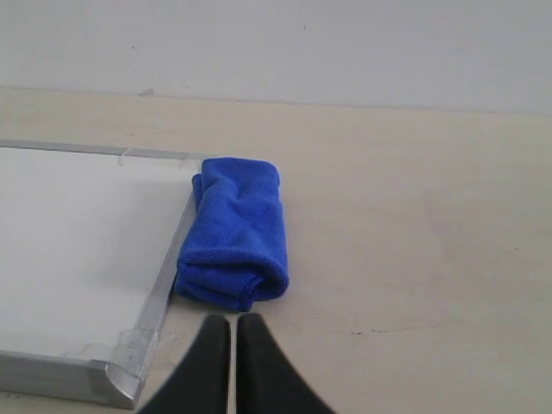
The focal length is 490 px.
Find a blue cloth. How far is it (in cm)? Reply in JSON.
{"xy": [234, 231], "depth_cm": 37.5}
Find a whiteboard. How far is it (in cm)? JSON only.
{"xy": [35, 233], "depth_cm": 42.6}
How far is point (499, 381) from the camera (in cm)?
30.6
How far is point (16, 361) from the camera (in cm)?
28.7
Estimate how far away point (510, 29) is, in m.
0.561
